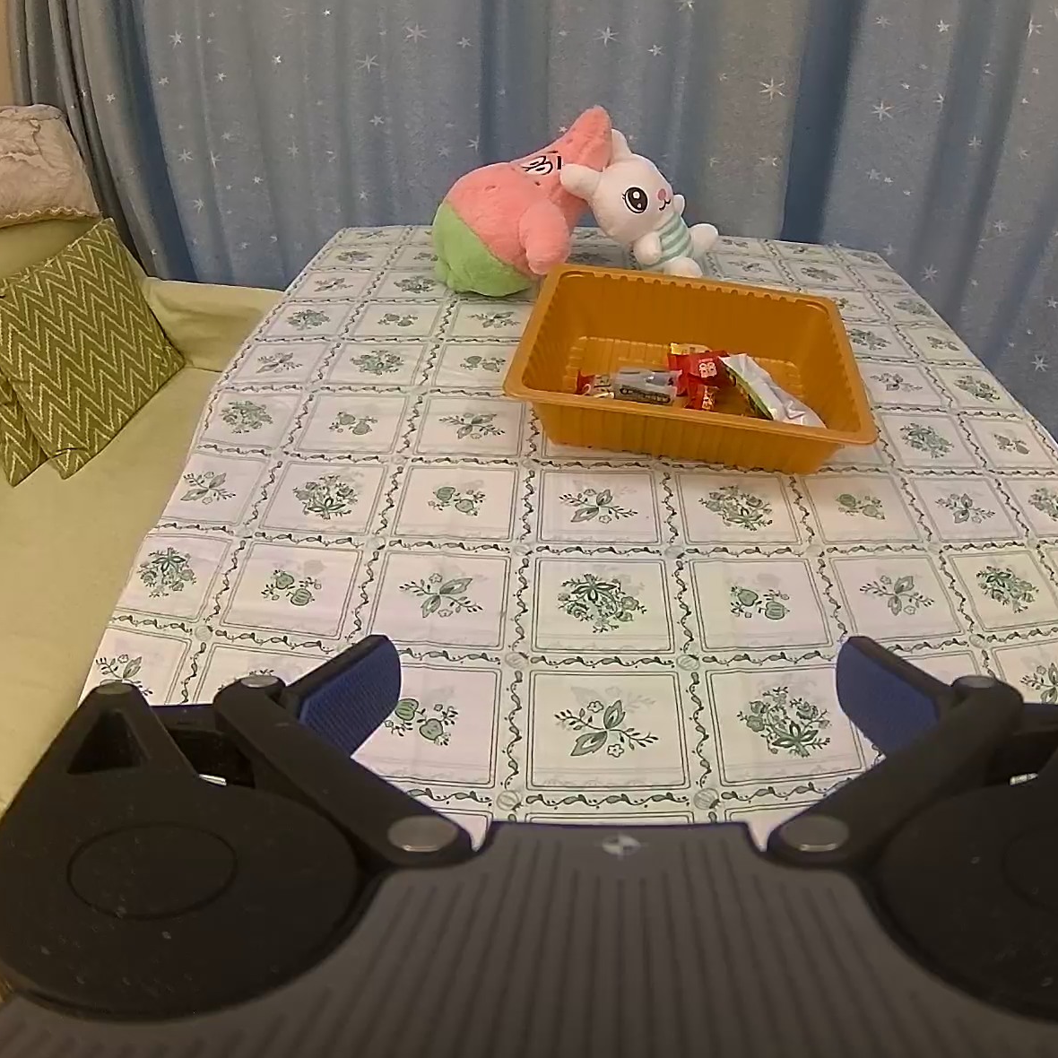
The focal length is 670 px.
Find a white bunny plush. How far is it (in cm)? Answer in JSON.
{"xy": [635, 205], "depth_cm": 66.3}
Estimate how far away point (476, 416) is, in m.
0.54
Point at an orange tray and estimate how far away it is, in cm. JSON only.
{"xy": [594, 318], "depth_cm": 62.1}
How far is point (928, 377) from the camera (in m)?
0.64
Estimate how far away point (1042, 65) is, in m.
0.69
